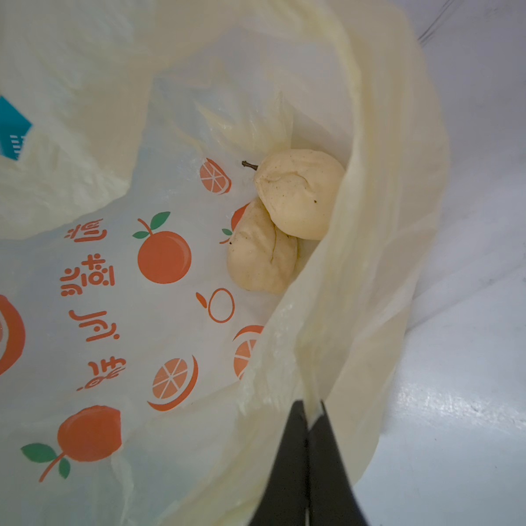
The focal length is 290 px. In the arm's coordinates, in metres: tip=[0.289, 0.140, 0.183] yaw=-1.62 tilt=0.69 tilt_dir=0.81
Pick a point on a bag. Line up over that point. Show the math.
Bag: pixel (101, 380)
Going straight down, the gripper lands at: (419, 313)
Gap right in the image ≈ -0.194 m
Gap up in the image ≈ -0.044 m
Image right, in the arm's axes = (cos(yaw), sin(yaw)) = (cos(-1.62), sin(-1.62)) = (-0.049, -0.999)
Image up, in the arm's axes = (-sin(yaw), cos(yaw)) = (0.999, -0.049)
Move = gap right × image right + gap up × image up = -0.194 × (-0.049, -0.999) + (-0.044) × (0.999, -0.049) = (-0.034, 0.196) m
New position = tip + move = (0.289, 0.140) + (-0.034, 0.196) = (0.255, 0.336) m
Length of the move = √((-0.034)² + 0.196²) = 0.199 m
Lined up already (within 0.02 m)? 0.199 ≥ 0.02, so no
